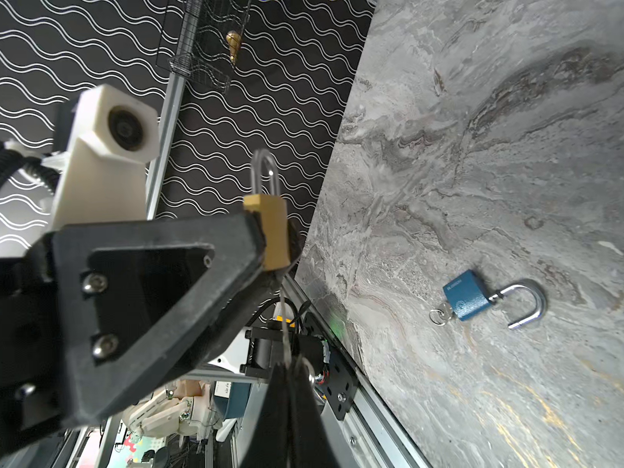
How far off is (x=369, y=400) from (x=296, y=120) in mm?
596

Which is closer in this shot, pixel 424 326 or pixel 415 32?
pixel 424 326

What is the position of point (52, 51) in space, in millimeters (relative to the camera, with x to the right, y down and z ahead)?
(-510, -337, 460)

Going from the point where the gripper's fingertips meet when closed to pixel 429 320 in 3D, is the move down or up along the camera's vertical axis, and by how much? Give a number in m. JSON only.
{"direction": "down", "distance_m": 0.047}

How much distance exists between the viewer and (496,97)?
0.312 m

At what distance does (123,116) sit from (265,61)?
0.598 metres

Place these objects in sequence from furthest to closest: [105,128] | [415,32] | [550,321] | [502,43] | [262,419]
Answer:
[415,32], [502,43], [550,321], [105,128], [262,419]

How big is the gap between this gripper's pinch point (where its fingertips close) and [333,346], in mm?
399

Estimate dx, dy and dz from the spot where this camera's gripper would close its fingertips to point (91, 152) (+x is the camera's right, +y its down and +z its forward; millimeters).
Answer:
(-98, -86, 22)

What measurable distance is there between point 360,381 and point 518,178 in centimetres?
31.2

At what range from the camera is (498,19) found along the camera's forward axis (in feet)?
1.083

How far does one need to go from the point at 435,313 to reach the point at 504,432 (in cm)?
10.7

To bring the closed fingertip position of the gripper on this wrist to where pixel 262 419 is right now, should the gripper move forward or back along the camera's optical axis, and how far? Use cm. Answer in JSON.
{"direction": "back", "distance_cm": 2.6}

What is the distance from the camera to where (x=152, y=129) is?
0.145 metres

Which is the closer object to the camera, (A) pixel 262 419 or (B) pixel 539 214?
(A) pixel 262 419

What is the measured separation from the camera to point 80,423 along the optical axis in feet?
0.283

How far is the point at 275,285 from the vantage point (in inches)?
4.18

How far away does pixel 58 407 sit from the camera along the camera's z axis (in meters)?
0.087

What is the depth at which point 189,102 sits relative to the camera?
575 mm

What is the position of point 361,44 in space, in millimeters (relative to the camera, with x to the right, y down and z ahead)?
(130, -479, 706)

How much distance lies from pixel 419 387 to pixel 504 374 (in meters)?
0.095

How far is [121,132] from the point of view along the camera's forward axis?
0.420ft

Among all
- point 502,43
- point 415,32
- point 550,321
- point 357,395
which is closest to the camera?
point 550,321

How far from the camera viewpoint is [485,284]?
28.0cm

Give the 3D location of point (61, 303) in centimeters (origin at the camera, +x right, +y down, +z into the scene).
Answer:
(-9.3, 2.4, 8.9)

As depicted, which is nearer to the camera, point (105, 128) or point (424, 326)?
point (105, 128)

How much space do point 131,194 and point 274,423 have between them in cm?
12.8
